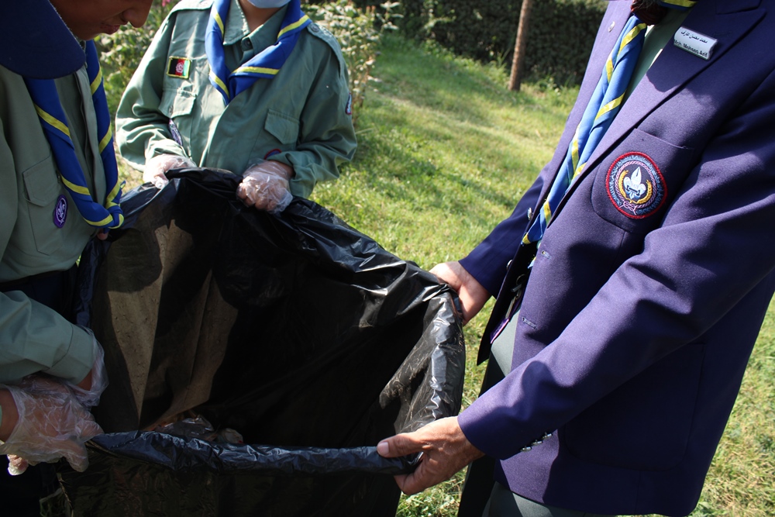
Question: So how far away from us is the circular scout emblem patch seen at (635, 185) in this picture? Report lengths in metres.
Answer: The circular scout emblem patch seen at (635, 185) sits about 0.975 m away.

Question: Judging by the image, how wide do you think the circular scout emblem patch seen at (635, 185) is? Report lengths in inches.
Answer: The circular scout emblem patch seen at (635, 185): about 2.9 in.

